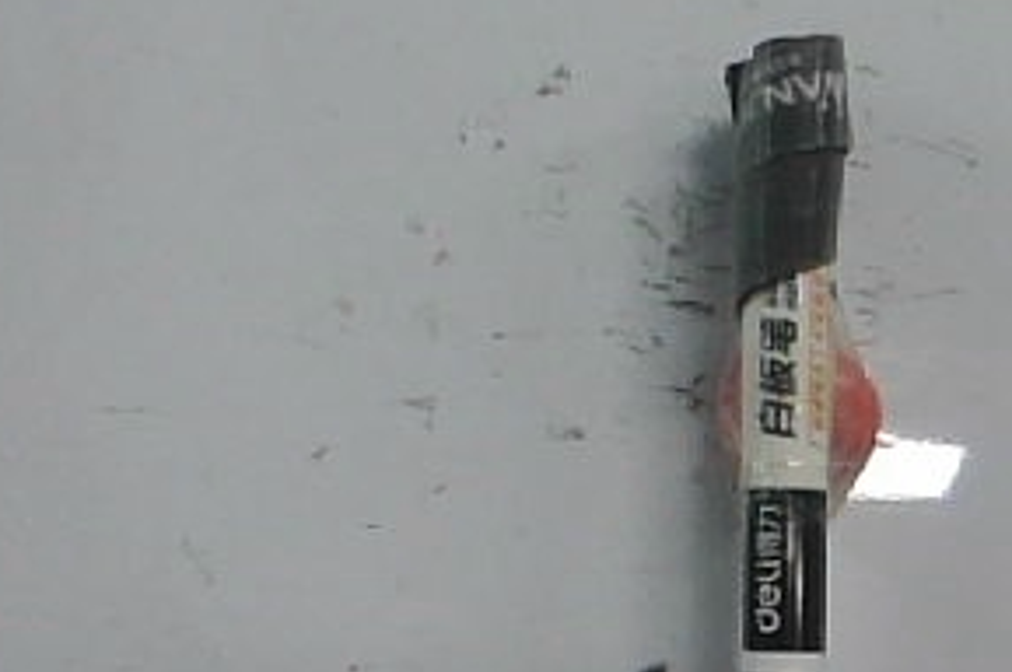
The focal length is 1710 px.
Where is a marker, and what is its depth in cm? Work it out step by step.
Pixel: (786, 89)
Opposite edges: (739, 422), (834, 420)
Apparent size = sqrt((834 - 739)^2 + (422 - 420)^2) = 95 px
Actual size ≈ 1.6 cm
Distance from the camera = focal length * actual size / apparent size = 1710 * 1.6 / 95 = 28.8 cm
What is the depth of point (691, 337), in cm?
32.2
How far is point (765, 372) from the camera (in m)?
0.295
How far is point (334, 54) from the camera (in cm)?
32.8
